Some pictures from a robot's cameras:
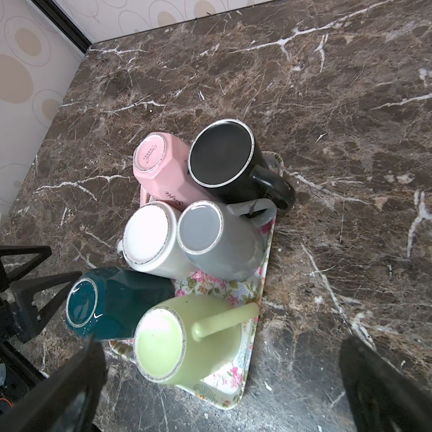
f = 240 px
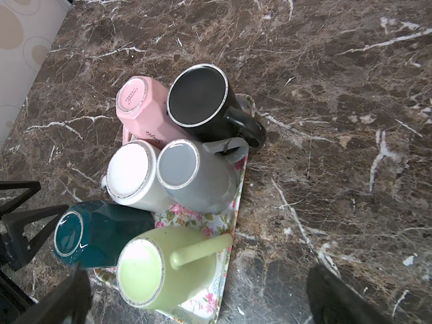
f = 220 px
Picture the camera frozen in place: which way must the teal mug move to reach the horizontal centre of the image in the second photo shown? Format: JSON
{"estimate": "right"}
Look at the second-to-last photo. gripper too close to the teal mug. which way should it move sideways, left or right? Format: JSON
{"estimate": "right"}
